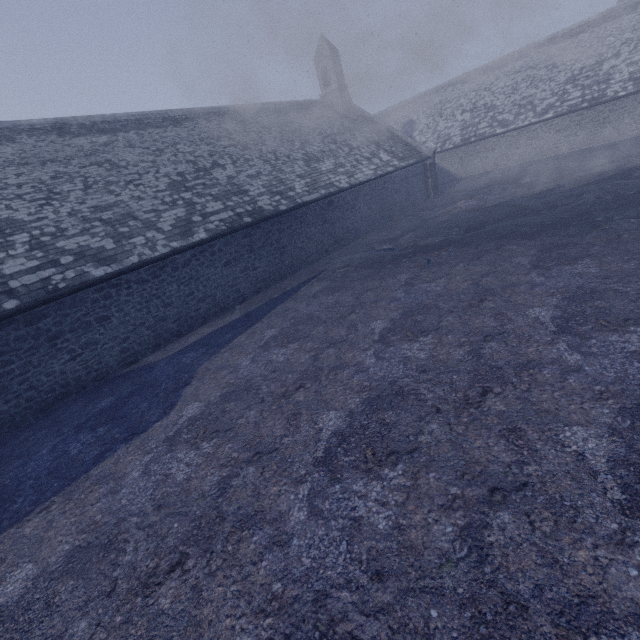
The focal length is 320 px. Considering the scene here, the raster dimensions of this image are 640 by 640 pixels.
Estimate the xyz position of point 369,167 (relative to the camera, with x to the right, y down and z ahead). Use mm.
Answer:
(3050, -9397, 19719)

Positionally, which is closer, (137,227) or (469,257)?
(469,257)

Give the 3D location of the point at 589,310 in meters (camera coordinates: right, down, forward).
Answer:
(5.02, -0.18, 5.96)

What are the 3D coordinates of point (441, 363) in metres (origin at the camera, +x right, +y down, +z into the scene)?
(2.21, 0.79, 5.82)

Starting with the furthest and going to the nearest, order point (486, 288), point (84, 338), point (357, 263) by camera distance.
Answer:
point (357, 263)
point (84, 338)
point (486, 288)

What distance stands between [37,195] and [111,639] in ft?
42.7

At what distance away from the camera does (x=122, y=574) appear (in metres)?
3.90

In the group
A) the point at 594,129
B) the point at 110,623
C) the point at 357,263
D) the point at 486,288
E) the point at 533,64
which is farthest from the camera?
the point at 533,64

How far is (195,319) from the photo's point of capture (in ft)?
39.0

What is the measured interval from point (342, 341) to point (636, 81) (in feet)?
101

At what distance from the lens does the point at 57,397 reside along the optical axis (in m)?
9.09

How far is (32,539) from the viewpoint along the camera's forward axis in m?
4.84

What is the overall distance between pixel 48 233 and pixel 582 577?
13.8 meters

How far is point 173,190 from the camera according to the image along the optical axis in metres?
13.0

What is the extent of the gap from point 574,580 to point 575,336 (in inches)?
158

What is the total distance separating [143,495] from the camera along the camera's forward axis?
16.4 ft

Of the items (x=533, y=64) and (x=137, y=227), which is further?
(x=533, y=64)

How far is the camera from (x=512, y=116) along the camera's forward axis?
2745 cm

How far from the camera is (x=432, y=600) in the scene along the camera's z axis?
111 inches

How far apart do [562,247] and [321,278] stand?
7975 millimetres

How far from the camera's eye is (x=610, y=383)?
435 centimetres

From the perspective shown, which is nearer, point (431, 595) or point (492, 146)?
point (431, 595)

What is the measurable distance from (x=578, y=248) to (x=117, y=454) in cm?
1199
